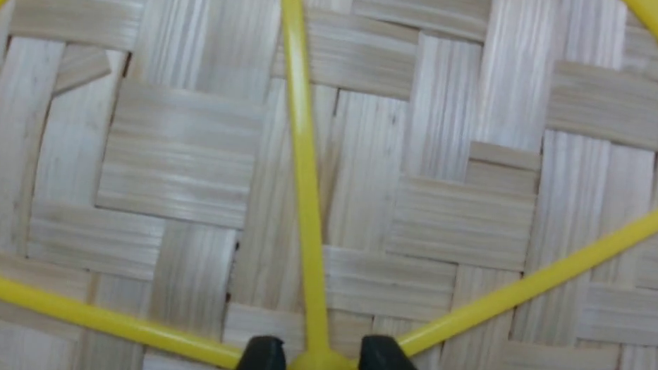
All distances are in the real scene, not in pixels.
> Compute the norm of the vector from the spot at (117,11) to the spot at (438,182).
about 2.9 inches
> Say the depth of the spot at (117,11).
about 5.1 inches
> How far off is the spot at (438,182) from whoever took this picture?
about 5.1 inches
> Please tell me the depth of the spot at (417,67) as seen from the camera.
about 5.2 inches
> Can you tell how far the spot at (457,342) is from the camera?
about 5.1 inches
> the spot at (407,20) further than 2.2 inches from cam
yes
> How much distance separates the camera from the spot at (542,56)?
about 5.3 inches
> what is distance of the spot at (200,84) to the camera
about 5.0 inches
